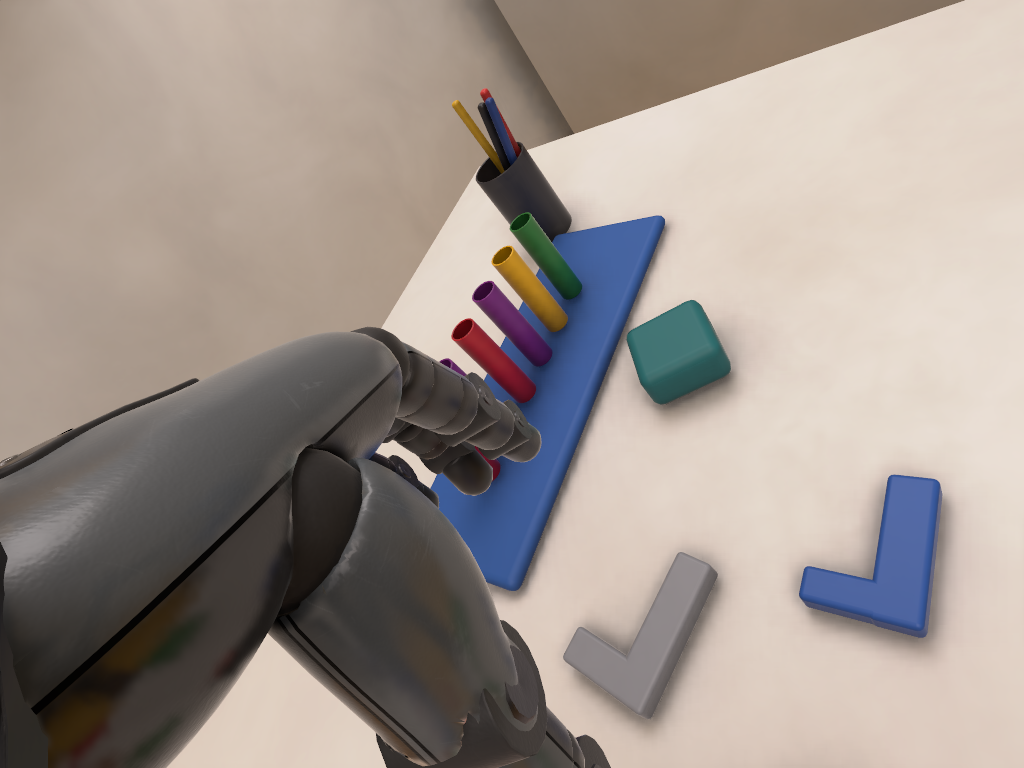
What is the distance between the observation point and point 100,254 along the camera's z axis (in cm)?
117.3

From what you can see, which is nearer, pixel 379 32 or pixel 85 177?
pixel 85 177

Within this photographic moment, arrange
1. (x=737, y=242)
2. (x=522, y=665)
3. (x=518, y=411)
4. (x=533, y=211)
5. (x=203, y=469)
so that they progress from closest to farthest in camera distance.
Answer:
(x=203, y=469) → (x=522, y=665) → (x=518, y=411) → (x=737, y=242) → (x=533, y=211)

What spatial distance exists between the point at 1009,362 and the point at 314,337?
0.359 metres

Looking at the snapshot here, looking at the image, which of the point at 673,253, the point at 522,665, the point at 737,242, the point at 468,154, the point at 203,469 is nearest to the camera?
the point at 203,469

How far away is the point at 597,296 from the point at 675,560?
0.844ft

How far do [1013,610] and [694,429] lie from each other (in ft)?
0.606

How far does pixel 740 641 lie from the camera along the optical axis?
0.305 meters

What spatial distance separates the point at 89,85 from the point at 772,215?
134.3cm

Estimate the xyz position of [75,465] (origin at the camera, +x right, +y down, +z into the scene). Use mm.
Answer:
(-49, 9, 64)

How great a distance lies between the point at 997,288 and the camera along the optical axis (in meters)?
0.332

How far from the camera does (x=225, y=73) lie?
4.400 feet

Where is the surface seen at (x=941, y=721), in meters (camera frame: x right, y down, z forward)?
(0.182, 0.143, 0.244)

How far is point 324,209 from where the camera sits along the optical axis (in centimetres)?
153.0

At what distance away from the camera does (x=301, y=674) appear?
1.571 ft

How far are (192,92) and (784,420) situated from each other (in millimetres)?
1453

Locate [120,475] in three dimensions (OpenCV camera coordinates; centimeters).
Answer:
(-4.3, 1.0, 6.3)

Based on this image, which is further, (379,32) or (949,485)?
(379,32)

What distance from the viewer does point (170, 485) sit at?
64 mm

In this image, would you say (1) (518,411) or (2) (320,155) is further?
(2) (320,155)

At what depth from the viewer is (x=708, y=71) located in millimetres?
1683

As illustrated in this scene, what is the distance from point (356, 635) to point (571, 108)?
2.151 metres

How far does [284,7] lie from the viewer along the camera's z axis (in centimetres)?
144.0
